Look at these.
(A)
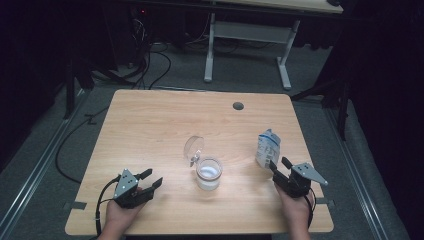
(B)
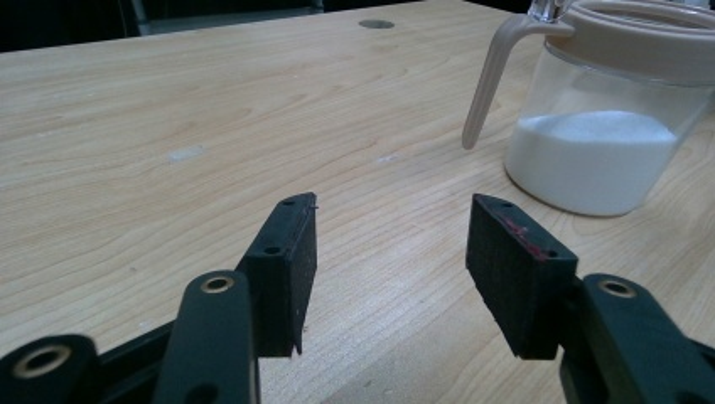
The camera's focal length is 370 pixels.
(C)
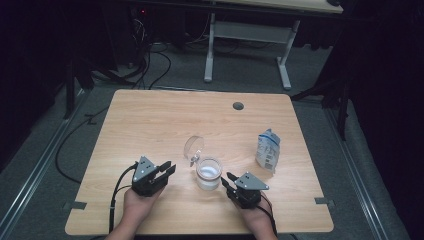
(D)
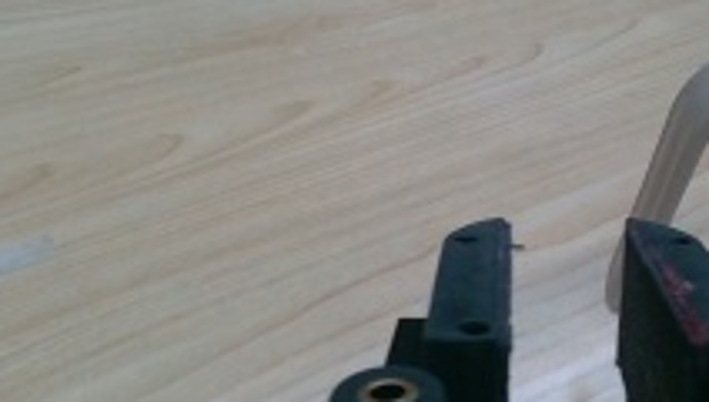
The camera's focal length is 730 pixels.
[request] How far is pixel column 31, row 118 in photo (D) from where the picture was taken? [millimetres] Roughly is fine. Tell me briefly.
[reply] Close to 283 mm.
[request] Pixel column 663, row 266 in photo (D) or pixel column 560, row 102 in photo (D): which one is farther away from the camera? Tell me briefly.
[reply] Probably pixel column 560, row 102 in photo (D).
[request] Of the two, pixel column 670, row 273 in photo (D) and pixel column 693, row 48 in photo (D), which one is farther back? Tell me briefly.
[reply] The farther one is pixel column 693, row 48 in photo (D).
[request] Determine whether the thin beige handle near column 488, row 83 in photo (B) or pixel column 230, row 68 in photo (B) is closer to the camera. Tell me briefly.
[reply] The thin beige handle near column 488, row 83 in photo (B) is nearer.
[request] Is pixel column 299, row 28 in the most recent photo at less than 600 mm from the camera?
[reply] yes
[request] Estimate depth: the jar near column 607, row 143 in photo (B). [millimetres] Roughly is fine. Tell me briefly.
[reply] Its depth is about 173 mm.
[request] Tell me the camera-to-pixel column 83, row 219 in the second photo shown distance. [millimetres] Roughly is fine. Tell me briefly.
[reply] The depth is 180 mm.
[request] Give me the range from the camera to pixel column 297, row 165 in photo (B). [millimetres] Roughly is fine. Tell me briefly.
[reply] Looks like 224 mm.
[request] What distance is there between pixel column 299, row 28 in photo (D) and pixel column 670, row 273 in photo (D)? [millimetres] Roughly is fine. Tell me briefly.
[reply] Straight line: 277 mm.
